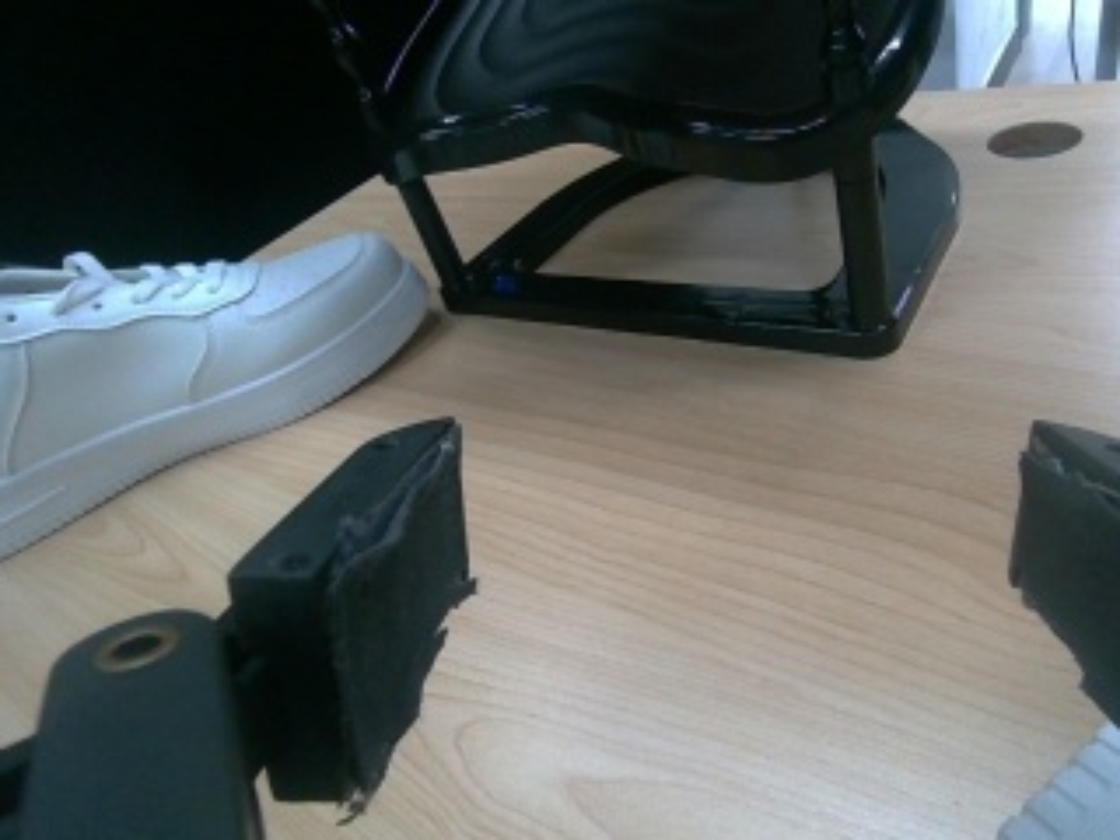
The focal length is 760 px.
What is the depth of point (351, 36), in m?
0.362
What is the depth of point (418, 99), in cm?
39.2
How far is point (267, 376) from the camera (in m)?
0.377
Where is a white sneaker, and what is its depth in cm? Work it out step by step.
Position in the image: (110, 372)
Edge pixels: (103, 267), (192, 453)
Size in the image = √((192 − 103)² + (453 − 267)²) = 206 px
Physical size ≈ 9.8 cm
Distance from the camera = focal length × physical size / size in the image = 760 × 9.8 / 206 = 36.2 cm
